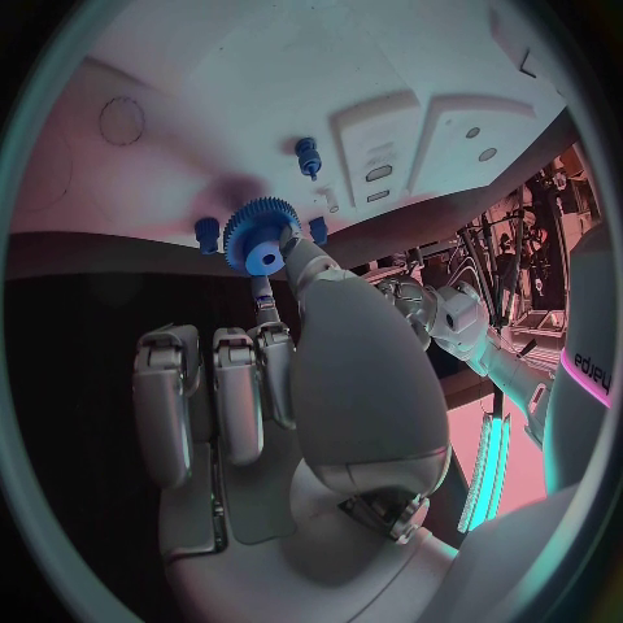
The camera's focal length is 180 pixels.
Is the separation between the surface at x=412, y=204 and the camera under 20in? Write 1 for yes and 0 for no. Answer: 1
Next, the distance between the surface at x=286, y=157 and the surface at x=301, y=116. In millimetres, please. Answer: Close to 29mm.
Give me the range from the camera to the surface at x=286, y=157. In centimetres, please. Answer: It's 9.8cm away.
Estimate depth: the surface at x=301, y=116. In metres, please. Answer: It's 0.071m away.
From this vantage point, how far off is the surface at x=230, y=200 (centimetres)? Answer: About 11.9cm from the camera.
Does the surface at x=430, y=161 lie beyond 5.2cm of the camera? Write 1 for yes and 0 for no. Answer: 1
